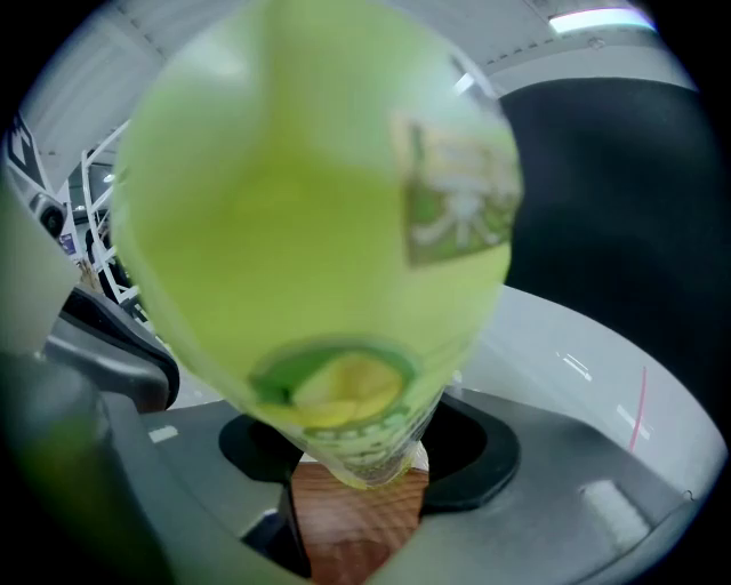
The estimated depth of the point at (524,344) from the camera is 71.3 cm.
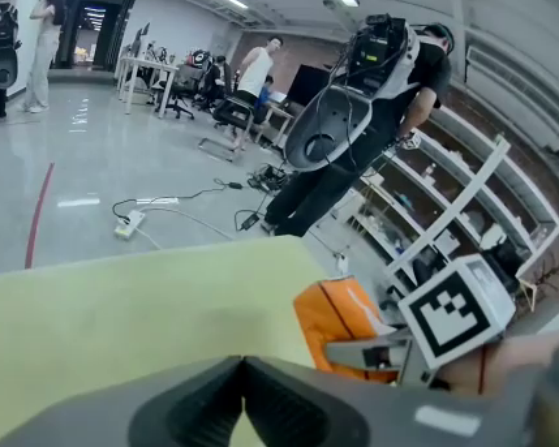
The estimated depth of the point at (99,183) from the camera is 90.2 cm.
